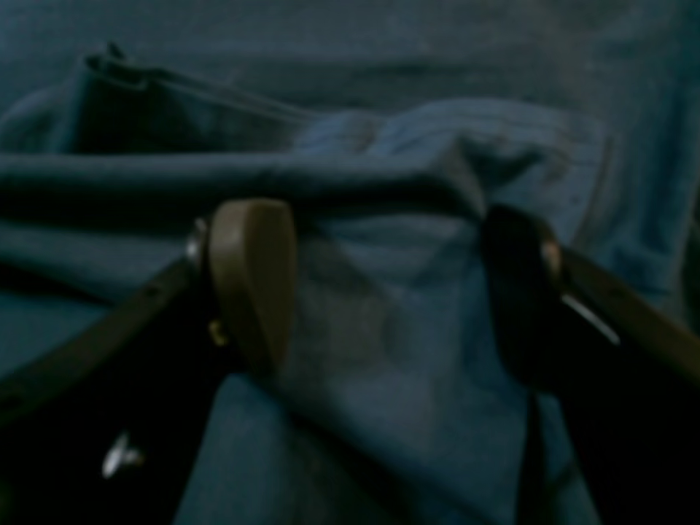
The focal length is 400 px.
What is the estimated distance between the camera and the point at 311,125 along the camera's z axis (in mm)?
117

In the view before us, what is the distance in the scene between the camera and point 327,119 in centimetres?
11.7

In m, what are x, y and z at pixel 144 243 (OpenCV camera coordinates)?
(-0.054, -0.005, 0.111)

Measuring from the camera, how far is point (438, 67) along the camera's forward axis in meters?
0.118

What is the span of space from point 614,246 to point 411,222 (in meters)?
0.057

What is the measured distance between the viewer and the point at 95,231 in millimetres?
112

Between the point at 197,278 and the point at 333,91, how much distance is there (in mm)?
72

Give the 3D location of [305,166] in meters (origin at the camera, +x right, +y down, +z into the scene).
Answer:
(-0.011, -0.024, 0.104)

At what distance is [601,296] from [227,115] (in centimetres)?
10.5

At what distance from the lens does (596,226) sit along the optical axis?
105 mm

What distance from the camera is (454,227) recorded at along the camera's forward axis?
0.103 m

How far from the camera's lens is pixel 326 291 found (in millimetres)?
104

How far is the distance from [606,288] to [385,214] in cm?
5.5

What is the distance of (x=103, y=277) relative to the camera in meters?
0.108

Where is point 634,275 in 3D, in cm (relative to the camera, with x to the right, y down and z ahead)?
(7.6, 0.4, 9.9)

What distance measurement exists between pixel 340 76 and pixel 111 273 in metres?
0.082

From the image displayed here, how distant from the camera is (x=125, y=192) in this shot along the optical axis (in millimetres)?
108

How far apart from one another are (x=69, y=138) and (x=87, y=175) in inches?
0.65
